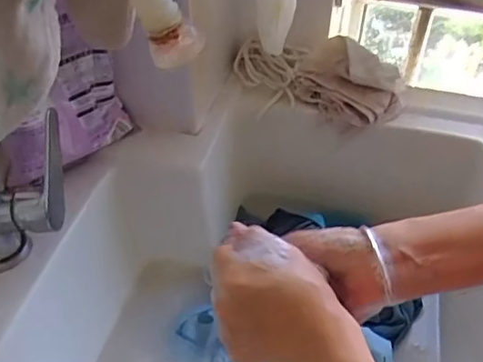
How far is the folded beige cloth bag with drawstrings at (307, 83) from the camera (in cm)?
71.3
